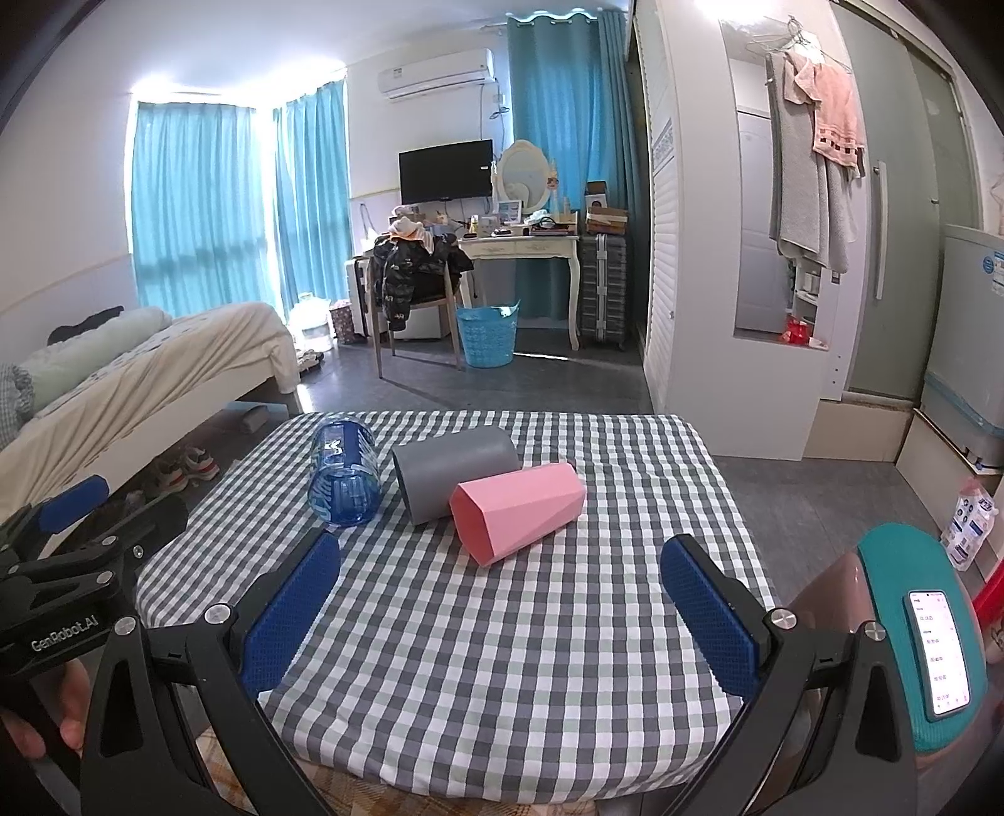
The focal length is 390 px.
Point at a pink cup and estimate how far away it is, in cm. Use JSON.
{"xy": [507, 511], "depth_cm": 26.9}
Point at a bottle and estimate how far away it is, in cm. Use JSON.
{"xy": [343, 494], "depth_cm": 31.9}
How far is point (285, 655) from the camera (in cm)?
6.6
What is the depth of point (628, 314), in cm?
223.5
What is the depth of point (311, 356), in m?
2.38
